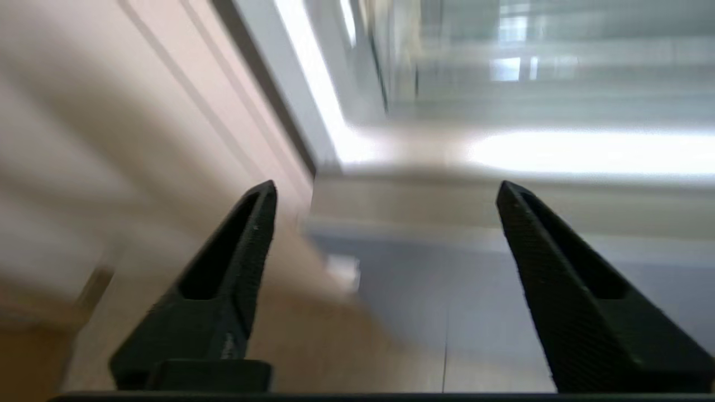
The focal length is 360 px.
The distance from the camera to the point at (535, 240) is 106 mm.
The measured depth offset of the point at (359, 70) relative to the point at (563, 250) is 181 mm.
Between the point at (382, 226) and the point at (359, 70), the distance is 142 mm.
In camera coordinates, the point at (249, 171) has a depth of 428 mm.
